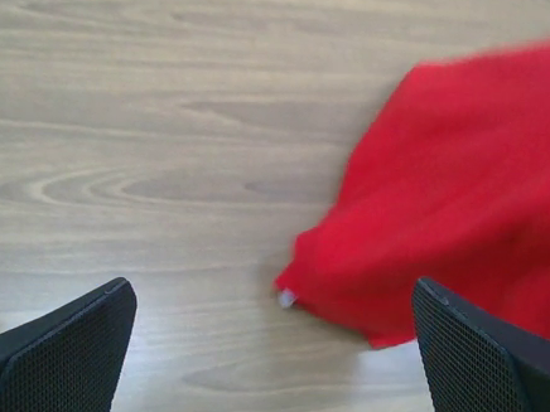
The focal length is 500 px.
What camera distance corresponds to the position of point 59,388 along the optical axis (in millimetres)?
103

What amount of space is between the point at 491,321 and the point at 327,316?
275 millimetres

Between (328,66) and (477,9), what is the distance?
0.206 m

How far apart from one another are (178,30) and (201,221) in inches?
7.12

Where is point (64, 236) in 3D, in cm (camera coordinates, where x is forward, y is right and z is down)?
(36.3, -15.3, 2.2)

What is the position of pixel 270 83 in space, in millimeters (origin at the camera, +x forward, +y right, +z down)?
(450, -4, -109)

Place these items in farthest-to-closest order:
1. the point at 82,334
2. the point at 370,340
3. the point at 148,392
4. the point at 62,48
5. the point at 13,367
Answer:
1. the point at 62,48
2. the point at 370,340
3. the point at 148,392
4. the point at 82,334
5. the point at 13,367

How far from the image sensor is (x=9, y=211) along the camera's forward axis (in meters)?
0.361

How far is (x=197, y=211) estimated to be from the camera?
39.1cm

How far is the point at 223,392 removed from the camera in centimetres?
34.5

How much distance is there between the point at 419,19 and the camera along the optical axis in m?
0.518

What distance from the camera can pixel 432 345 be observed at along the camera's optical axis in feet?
0.423

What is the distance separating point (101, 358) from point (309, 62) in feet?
1.283

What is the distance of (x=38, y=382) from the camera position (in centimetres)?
9.5

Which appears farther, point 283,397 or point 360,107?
point 360,107

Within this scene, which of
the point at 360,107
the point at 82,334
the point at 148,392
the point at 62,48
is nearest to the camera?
the point at 82,334

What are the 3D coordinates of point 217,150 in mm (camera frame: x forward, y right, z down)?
(414, -47, -46)

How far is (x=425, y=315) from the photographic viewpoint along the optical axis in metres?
0.136

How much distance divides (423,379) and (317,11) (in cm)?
35.5

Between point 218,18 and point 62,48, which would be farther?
point 218,18

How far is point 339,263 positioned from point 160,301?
133 millimetres

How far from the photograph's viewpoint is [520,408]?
3.07 inches
